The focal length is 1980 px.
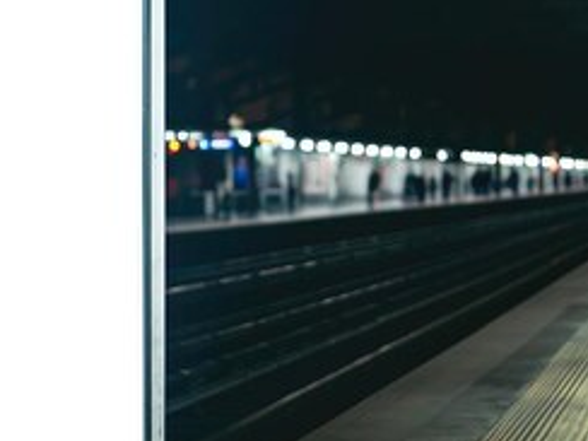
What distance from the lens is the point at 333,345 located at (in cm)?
2373

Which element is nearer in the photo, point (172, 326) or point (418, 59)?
point (172, 326)

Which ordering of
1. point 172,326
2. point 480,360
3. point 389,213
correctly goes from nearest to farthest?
1. point 480,360
2. point 172,326
3. point 389,213

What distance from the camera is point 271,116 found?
64822 millimetres

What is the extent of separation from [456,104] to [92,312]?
229 feet

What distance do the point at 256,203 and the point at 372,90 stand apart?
760 cm

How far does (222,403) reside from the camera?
18661 mm

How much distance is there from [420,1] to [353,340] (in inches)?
455

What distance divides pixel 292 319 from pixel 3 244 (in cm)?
2289

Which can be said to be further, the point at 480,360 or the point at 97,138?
the point at 480,360

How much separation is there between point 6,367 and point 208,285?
25.8 meters

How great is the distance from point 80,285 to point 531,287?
30.2 meters

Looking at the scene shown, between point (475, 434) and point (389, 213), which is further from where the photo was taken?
point (389, 213)

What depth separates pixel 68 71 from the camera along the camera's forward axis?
5157 millimetres

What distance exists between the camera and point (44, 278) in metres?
4.94

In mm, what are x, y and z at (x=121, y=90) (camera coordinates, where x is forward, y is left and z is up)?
(5611, 490, 370)

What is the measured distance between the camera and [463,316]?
92.5ft

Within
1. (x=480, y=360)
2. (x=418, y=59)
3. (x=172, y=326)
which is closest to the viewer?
(x=480, y=360)

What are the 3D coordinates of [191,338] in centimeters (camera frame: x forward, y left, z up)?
(2289, 119, -137)

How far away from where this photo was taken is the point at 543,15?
38082 mm

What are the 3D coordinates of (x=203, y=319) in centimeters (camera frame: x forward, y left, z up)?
(2844, 130, -142)

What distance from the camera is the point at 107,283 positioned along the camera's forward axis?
5.46 metres

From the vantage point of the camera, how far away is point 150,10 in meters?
5.81
